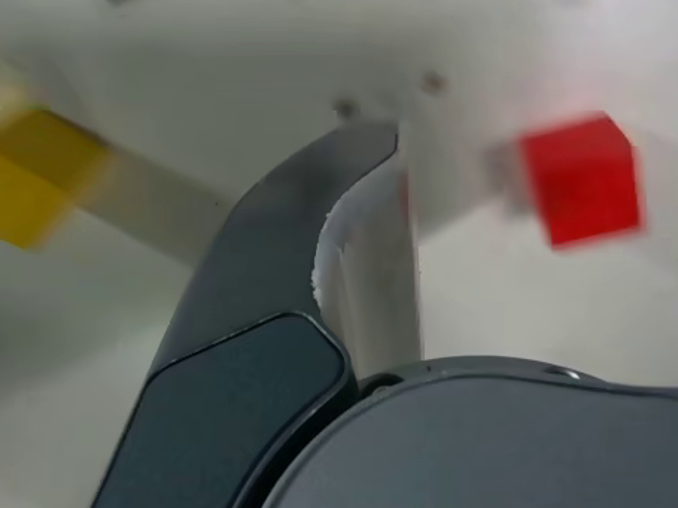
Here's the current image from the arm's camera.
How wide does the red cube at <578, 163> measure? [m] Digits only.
0.042
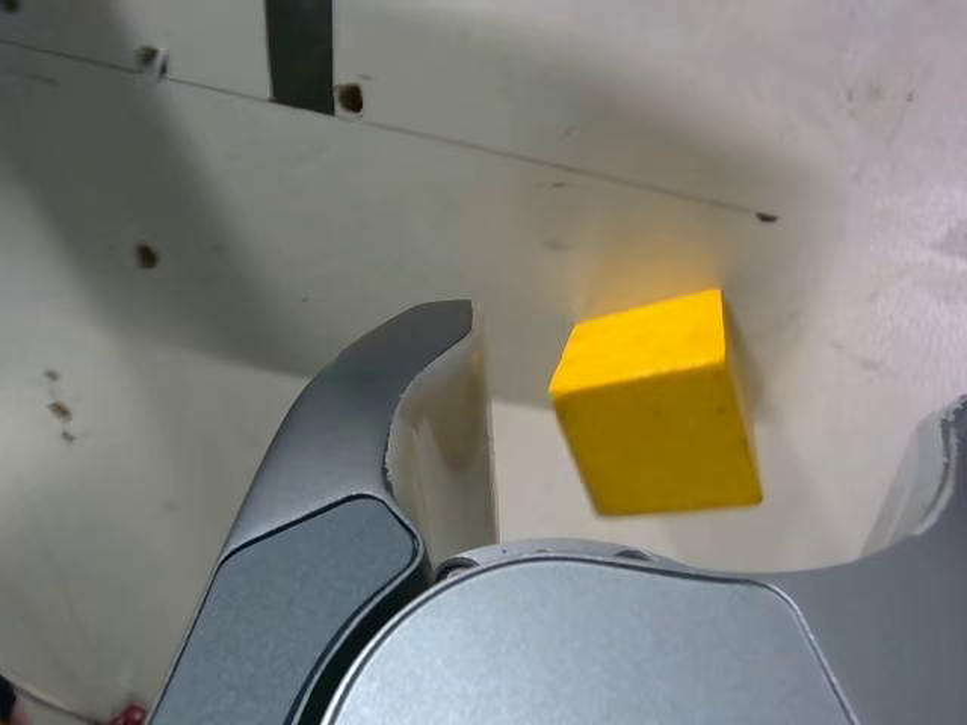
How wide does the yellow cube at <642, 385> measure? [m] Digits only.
0.040
